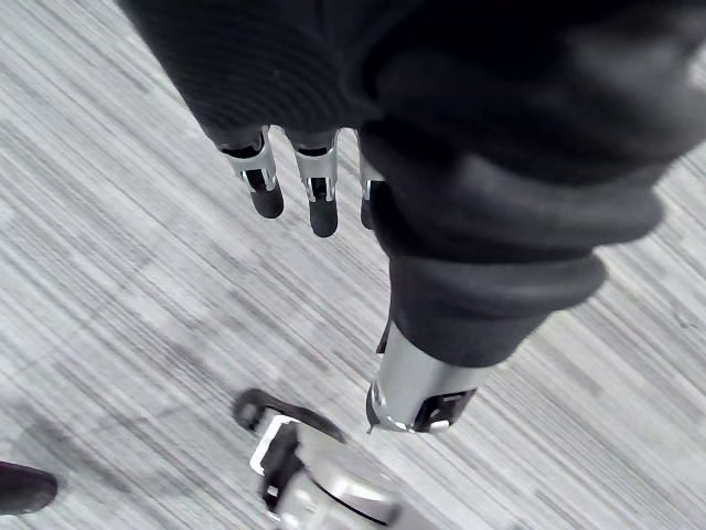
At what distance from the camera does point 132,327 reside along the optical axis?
21.78 inches

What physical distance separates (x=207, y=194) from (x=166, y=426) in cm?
39.4

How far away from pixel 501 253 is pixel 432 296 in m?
0.019

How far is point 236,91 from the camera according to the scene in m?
0.069

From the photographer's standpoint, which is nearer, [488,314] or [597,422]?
[488,314]

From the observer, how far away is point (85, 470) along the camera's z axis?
0.523 meters

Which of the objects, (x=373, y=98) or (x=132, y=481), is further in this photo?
(x=132, y=481)

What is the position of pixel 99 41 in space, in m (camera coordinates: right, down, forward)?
(-0.473, -0.424, 0.586)

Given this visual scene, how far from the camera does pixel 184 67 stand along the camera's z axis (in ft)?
0.209

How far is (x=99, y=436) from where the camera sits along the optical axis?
532 millimetres

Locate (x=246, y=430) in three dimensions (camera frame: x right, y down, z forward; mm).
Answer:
(-193, 253, 553)

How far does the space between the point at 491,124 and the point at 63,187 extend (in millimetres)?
739

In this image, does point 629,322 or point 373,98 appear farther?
point 629,322

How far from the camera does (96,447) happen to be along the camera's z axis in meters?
0.529

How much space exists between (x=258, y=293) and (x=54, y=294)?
1.078ft

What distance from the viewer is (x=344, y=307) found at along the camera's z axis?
58.7 centimetres

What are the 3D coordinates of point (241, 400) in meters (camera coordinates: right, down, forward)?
(-0.204, 0.205, 0.556)

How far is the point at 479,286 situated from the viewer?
0.074m

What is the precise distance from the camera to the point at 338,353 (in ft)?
1.889

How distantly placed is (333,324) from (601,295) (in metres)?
0.528

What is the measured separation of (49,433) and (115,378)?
0.128m
